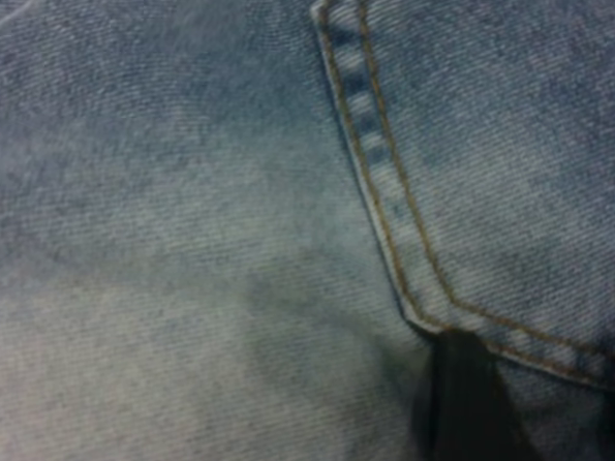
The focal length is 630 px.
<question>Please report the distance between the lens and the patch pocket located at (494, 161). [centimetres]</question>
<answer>Around 13.0 centimetres.</answer>
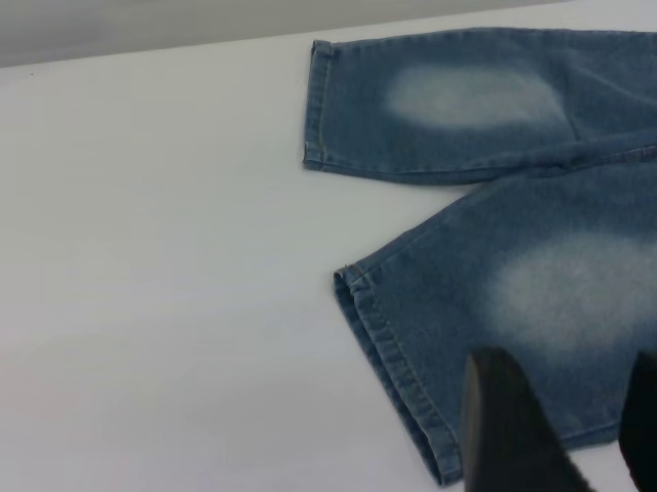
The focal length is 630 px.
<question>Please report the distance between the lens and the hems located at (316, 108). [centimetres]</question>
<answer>Around 62.6 centimetres.</answer>
